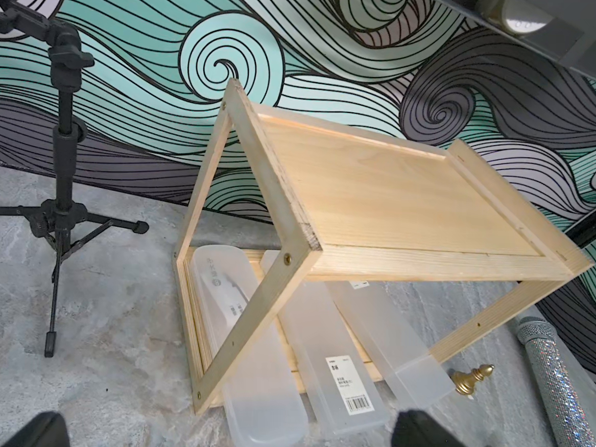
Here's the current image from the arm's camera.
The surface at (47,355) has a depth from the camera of 27.3 centimetres.
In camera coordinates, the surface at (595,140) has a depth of 66.4 centimetres.
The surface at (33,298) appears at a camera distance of 30.1 centimetres.
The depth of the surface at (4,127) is 38.2 centimetres.
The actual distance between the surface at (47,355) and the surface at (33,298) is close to 6.4 centimetres.
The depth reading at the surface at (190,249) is 41.5 centimetres.
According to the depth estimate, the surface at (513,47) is 51.3 centimetres from the camera.
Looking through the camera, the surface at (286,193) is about 21.1 centimetres away.
